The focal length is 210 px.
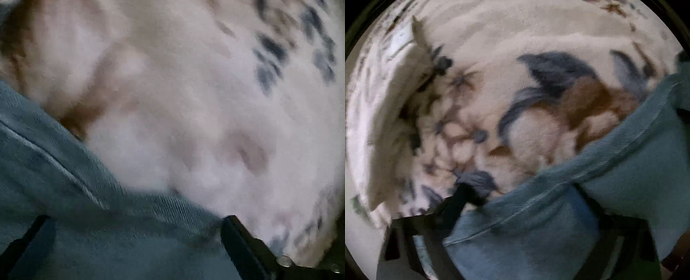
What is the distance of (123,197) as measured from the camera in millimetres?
94

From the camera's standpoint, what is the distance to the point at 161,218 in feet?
0.341

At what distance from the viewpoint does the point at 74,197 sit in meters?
0.085

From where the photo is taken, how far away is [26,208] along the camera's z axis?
75 mm

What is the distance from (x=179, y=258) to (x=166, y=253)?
11 millimetres

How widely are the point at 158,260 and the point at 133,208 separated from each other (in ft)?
0.127

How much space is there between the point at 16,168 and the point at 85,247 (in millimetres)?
53

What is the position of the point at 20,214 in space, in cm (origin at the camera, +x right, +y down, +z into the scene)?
(-7.0, 3.4, 7.3)

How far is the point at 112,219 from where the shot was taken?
0.094 m

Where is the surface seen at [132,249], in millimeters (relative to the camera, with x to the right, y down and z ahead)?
(-20, 58, 98)

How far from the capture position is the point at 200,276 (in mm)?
118

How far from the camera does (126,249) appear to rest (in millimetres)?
97

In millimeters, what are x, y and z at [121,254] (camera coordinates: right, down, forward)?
(-25, 60, 96)

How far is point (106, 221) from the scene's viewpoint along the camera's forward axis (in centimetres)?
9.2

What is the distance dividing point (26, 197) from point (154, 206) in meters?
0.064

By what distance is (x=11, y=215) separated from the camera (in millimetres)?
71

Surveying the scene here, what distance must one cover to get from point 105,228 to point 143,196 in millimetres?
25

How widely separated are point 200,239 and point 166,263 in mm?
25
